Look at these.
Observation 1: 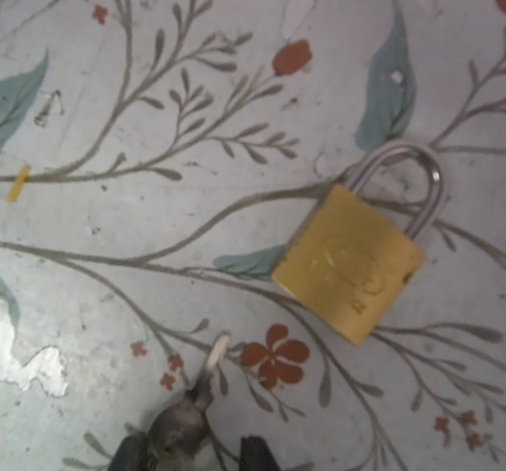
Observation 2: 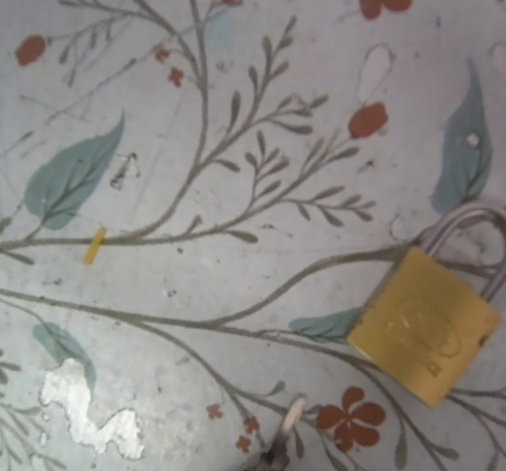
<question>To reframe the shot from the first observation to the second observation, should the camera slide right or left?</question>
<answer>left</answer>
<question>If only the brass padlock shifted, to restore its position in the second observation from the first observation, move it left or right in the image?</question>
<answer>right</answer>
